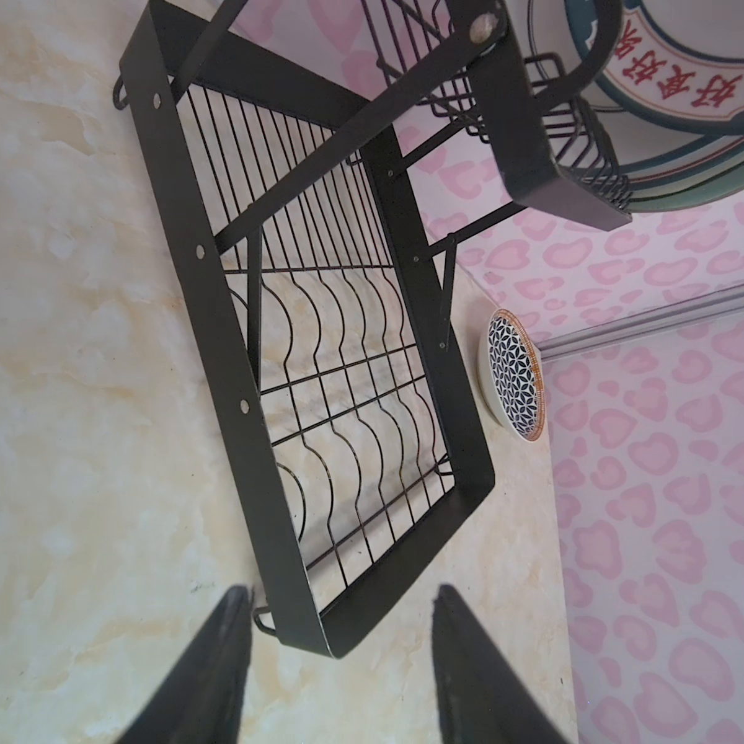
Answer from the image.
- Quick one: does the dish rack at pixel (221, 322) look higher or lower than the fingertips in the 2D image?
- The dish rack at pixel (221, 322) is higher in the 2D image.
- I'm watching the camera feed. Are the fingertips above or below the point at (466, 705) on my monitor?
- In the photo, the fingertips are above the point at (466, 705).
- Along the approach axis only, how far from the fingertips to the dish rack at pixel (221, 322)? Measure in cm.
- About 18.2 cm, forward only.
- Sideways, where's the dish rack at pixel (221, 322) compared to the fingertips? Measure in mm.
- I'd say 75 mm to the left.
